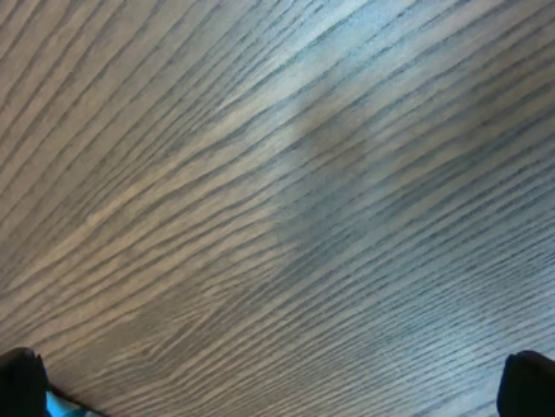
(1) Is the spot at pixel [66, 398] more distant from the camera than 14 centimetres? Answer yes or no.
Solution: Yes.
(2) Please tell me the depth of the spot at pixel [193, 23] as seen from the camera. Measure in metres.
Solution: 0.195 metres.
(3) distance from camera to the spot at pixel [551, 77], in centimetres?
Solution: 16.6 centimetres.
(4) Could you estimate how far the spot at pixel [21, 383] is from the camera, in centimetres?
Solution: 8.7 centimetres.
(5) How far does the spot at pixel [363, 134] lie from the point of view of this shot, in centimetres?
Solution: 19.1 centimetres.
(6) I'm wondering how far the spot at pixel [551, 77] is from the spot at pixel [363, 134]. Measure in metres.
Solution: 0.067 metres.
